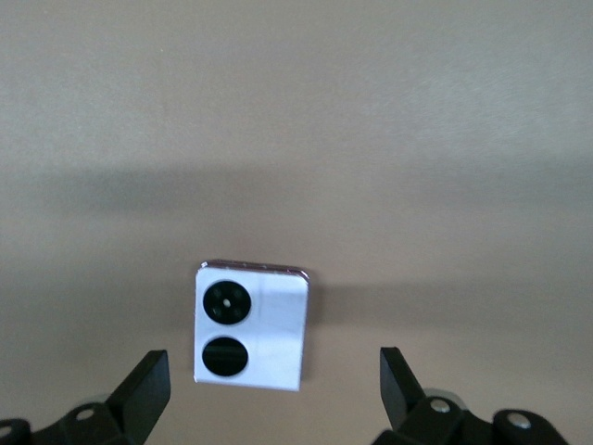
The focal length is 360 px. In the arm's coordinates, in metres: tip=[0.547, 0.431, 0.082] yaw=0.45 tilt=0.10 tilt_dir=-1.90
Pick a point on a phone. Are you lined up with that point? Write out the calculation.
Phone: pixel (252, 324)
Where the gripper would land: (287, 300)
Error right in the image ≈ -0.023 m
Error up in the image ≈ -0.016 m
Image right, in the arm's axes = (cos(yaw), sin(yaw)) = (cos(0.45), sin(0.45)) = (0.900, 0.435)
Image up, in the arm's axes = (-sin(yaw), cos(yaw)) = (-0.435, 0.900)
Move = error right × image right + error up × image up = -0.023 × (0.900, 0.435) + (-0.016) × (-0.435, 0.900) = (-0.014, -0.024) m
Goal = tip + move = (0.547, 0.431) + (-0.014, -0.024) = (0.533, 0.407) m
Distance to move = √((-0.014)² + (-0.024)²) = 0.028 m
Lined up (within 0.02 m)? 0.028 ≥ 0.02, so no
